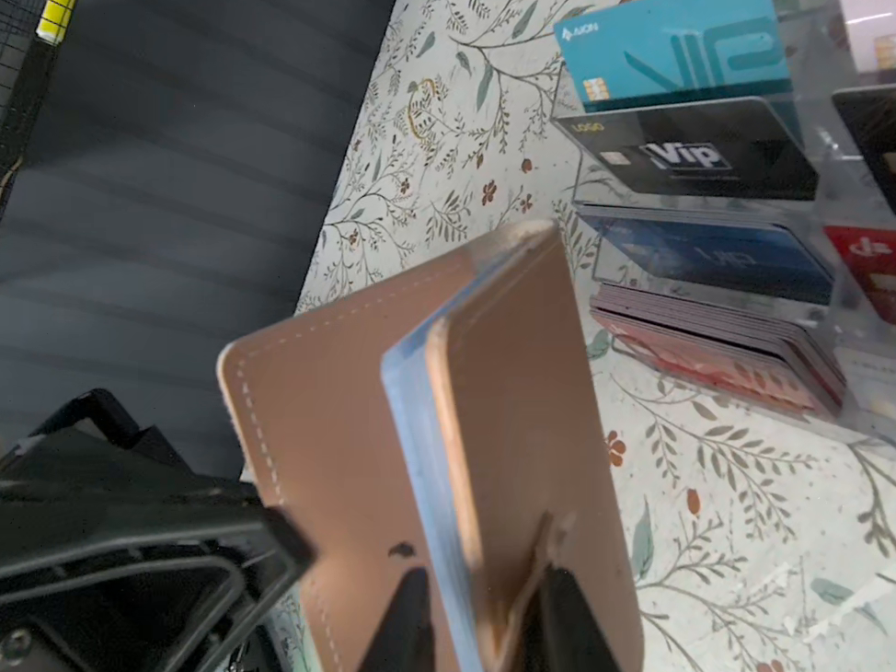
Prompt: Determine if the end effector, advanced 5 centimeters along its pointing direction, would still be short of the black VIP credit card at (x=714, y=146). Answer yes or no.
Response: yes

Prompt: left or right to line up w/ the black VIP credit card at (x=714, y=146)?
Response: right

